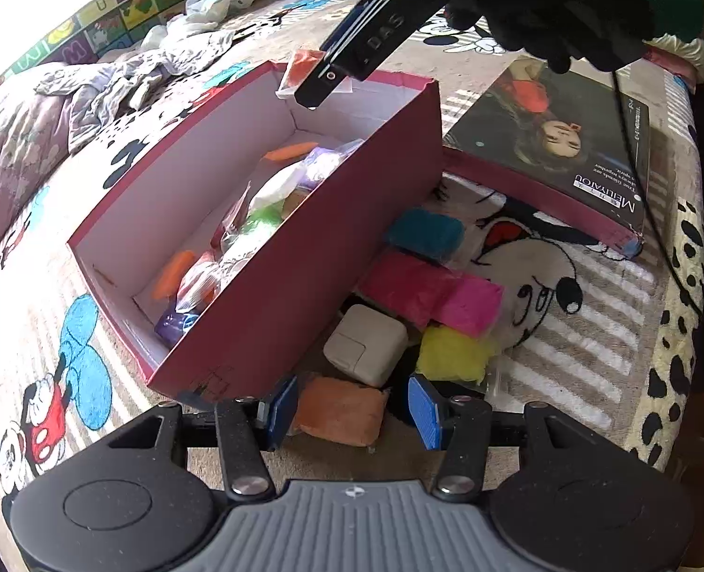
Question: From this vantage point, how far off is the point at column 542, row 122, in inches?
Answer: 11.6 inches

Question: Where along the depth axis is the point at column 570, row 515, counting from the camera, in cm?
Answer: 4.3 centimeters

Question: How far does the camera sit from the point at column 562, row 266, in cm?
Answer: 24.4 centimeters

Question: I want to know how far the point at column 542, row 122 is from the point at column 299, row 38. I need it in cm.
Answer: 59.5 centimeters

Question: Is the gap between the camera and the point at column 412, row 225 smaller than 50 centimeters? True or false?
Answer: true

